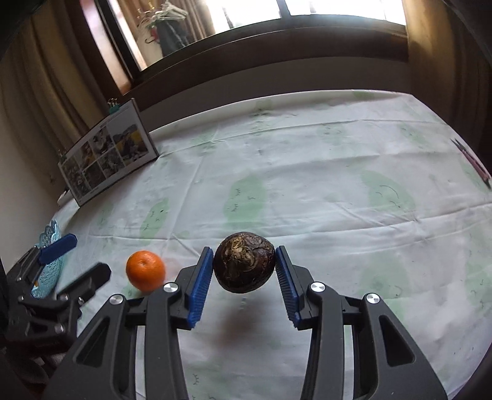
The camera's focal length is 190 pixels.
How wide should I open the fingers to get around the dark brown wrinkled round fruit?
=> 38 millimetres
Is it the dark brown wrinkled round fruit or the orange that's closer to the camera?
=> The dark brown wrinkled round fruit
